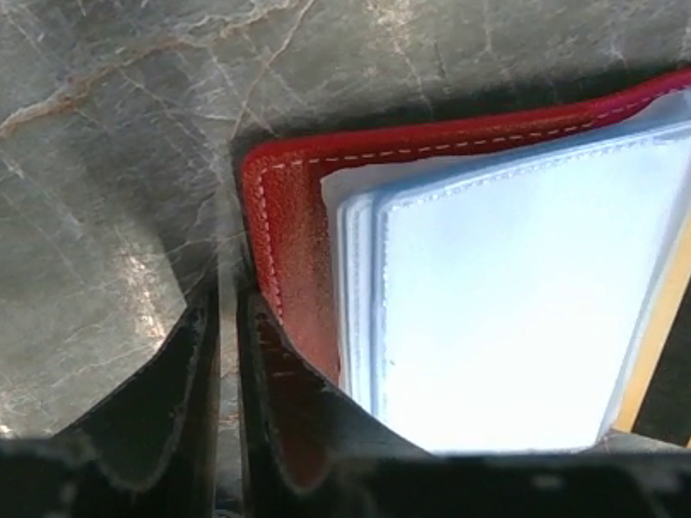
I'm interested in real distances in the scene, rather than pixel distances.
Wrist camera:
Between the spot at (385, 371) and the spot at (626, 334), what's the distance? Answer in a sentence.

I get 5.3 centimetres.

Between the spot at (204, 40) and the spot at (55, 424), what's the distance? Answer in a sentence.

I get 10.0 centimetres.

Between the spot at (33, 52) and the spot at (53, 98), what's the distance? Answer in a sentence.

I get 0.8 centimetres.

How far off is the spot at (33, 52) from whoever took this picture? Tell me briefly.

Estimated at 10.4 centimetres.

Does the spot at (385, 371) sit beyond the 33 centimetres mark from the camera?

No

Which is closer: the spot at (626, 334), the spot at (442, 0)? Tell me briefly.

Going with the spot at (442, 0).

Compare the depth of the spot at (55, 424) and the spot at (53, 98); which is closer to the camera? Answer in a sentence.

The spot at (53, 98) is closer.

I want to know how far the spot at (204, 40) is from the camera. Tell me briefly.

Around 10.9 centimetres.

